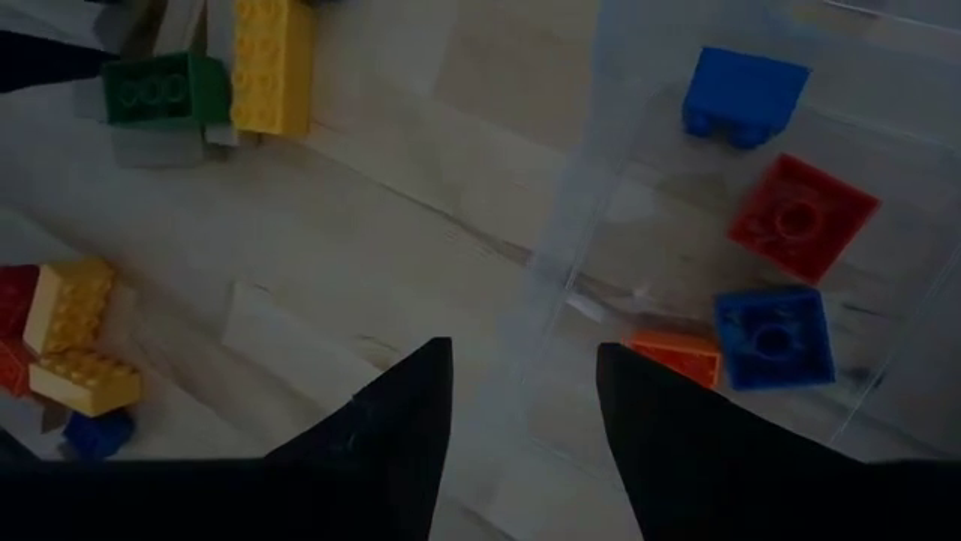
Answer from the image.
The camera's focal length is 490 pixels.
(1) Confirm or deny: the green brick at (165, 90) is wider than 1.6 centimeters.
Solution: yes
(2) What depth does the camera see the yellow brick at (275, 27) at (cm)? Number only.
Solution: 23.0
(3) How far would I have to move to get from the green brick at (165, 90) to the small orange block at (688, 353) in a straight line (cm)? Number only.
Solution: 26.7
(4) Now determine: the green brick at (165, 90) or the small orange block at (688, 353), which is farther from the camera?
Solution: green brick
